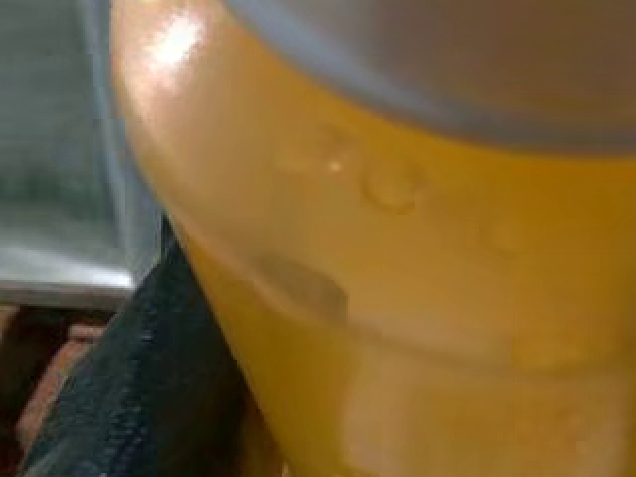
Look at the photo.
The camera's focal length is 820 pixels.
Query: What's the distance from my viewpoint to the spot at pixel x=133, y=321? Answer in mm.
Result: Looks like 69 mm.
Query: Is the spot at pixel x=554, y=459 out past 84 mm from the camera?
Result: no
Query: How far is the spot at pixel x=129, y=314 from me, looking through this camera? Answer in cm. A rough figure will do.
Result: Roughly 7 cm from the viewpoint.
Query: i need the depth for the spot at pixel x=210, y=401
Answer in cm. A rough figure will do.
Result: Close to 6 cm.
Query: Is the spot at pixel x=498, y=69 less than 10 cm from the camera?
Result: yes
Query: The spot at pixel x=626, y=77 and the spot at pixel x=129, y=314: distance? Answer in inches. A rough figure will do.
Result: 2 in or so.
